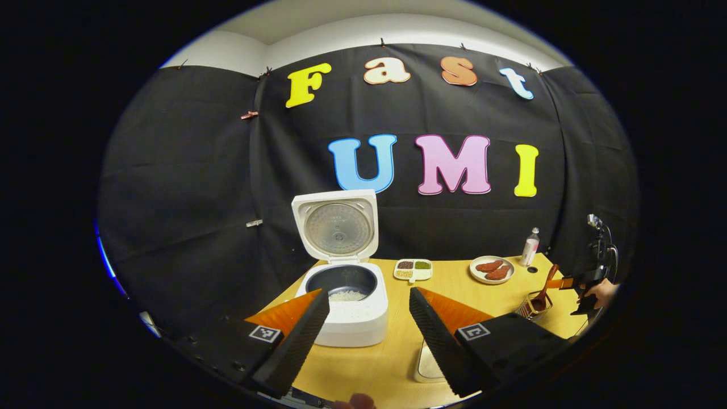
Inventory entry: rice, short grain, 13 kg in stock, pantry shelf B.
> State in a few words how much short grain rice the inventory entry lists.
13 kg
> Tell me how far into the scene pixel (392, 339) sits, measured from the camera.
0.363 m from the camera.
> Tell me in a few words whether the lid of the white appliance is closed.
No, it is open.
> Could you figure out which of the open rice cooker seen at (347, 284) and pixel (429, 258) is farther away?
Pixel (429, 258) sits farther back.
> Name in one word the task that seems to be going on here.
Cooking
> Looking at this photo, what's the depth of pixel (496, 277)?
Roughly 0.529 m from the viewpoint.
> Estimate the real-world distance between the open rice cooker seen at (347, 284) and pixel (321, 292).
They're about 0.478 m apart.
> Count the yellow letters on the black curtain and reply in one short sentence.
There are two yellow letters on the curtain.
